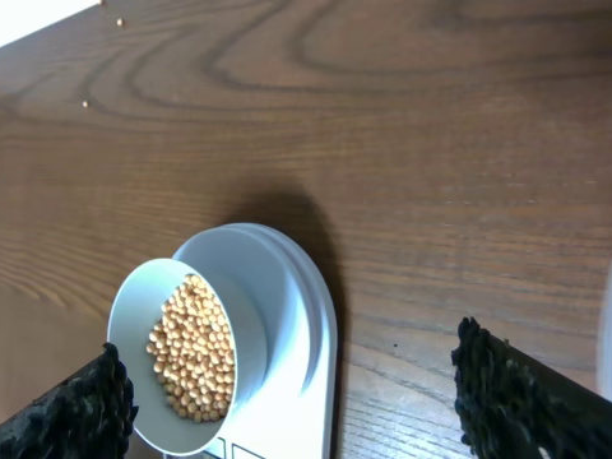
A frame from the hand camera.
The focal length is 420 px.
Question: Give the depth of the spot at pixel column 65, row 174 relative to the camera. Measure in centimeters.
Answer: 47.1 cm.

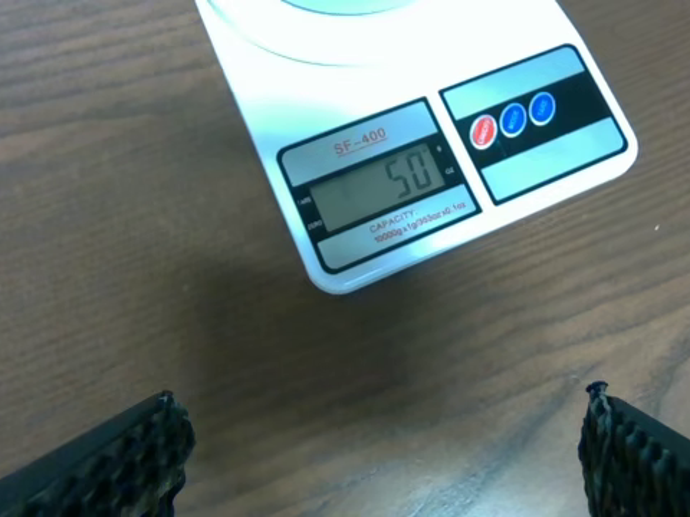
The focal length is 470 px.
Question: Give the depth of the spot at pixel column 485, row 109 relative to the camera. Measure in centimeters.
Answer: 19.4 cm.

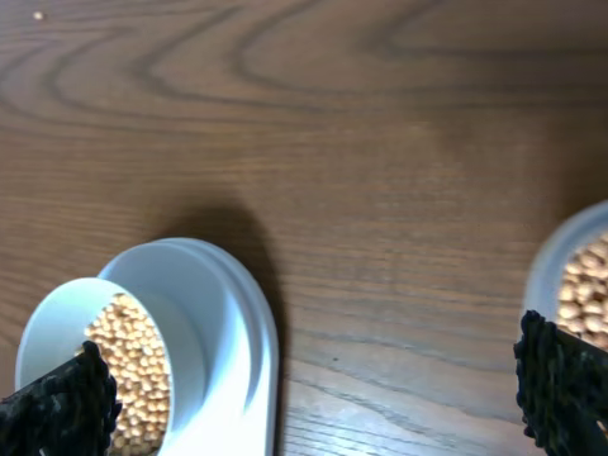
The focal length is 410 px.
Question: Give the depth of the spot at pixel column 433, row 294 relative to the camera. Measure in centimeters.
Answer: 24.2 cm.

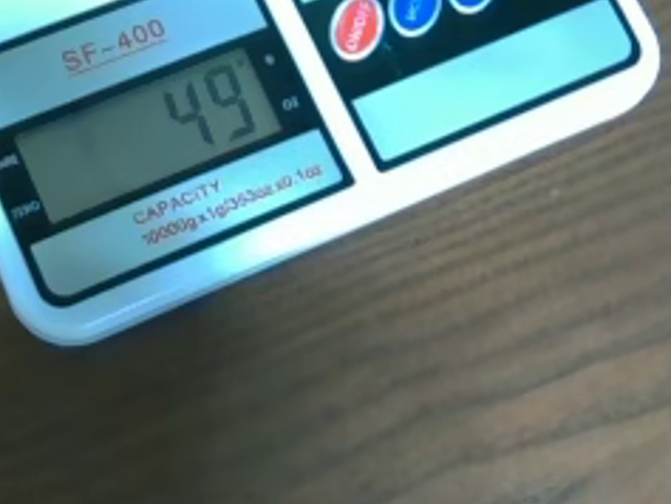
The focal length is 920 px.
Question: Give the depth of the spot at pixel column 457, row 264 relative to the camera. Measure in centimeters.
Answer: 21.0 cm.

